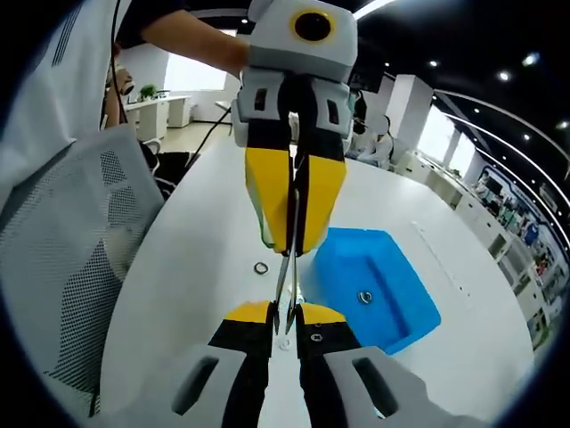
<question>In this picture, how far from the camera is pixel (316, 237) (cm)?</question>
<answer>Roughly 8.3 cm.</answer>
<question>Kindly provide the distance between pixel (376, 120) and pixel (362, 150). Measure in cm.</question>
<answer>Best guess: 44.1 cm.</answer>
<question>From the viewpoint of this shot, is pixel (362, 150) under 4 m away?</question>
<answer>yes</answer>
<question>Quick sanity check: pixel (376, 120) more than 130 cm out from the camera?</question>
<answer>yes</answer>
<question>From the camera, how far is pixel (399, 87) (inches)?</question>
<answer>Approximately 114.9 in.</answer>
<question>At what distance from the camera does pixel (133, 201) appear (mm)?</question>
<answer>About 227 mm.</answer>
